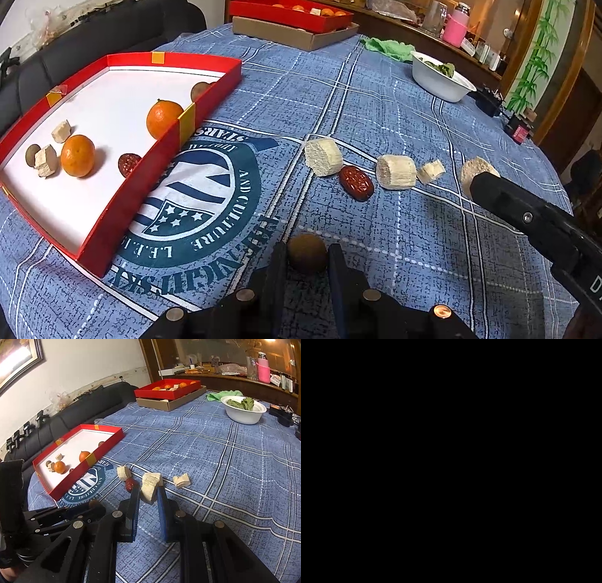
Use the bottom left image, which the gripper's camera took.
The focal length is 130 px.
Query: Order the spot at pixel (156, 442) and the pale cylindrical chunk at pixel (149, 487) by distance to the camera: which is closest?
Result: pale cylindrical chunk at pixel (149, 487)
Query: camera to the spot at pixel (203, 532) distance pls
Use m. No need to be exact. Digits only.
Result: 0.06
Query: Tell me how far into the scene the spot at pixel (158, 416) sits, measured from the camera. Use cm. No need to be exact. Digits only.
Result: 40
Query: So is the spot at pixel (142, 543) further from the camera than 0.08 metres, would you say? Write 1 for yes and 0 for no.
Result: 1
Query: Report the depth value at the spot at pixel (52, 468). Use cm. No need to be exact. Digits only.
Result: 28
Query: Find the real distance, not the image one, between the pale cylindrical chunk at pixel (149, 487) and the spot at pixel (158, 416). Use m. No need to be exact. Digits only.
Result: 0.33
